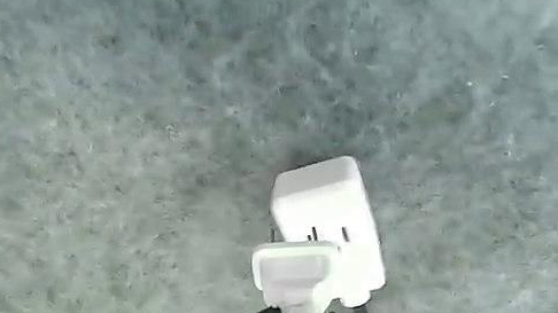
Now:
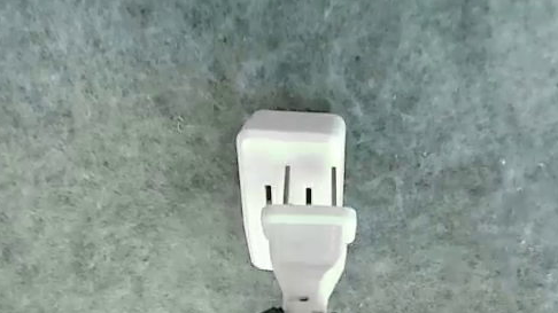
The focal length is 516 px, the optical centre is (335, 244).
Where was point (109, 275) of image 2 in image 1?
[145, 288]
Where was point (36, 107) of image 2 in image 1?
[42, 154]
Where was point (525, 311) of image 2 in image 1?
[524, 218]
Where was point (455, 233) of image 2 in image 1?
[441, 164]
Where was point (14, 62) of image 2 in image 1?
[14, 119]
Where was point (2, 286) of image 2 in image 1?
out of view
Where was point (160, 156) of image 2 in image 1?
[162, 168]
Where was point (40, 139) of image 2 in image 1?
[54, 182]
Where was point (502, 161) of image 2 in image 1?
[464, 85]
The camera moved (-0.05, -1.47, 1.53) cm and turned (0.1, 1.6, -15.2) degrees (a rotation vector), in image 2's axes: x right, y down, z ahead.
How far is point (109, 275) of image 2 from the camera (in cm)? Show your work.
Same point in image 1: (145, 288)
Lens distortion: small
With the camera's turn undone = (145, 288) rotated by (-0.1, -1.6, 15.2) degrees = (124, 236)
Disparity in y = 236 - 275 = -39 px
Pixels from centre = 236 - 244 = -8 px
Depth = (focal length * move down - pixels from centre * move ahead) / disparity = (516 * (-1.47) - (-8) * 1.53) / (-39) = (-758.52 - (-12.24)) / (-39) = -746.28 / (-39) = 19.1 cm
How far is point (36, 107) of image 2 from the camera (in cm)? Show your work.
Same point in image 1: (42, 154)
Lens distortion: small
With the camera's turn undone = (42, 154) rotated by (-0.1, -1.6, 15.2) degrees = (57, 77)
Disparity in y = 77 - 107 = -30 px
Pixels from centre = 77 - 244 = -167 px
Depth = (focal length * move down - pixels from centre * move ahead) / disparity = (516 * (-1.47) - (-167) * 1.53) / (-30) = (-758.52 - (-255.51)) / (-30) = -503.01 / (-30) = 16.8 cm
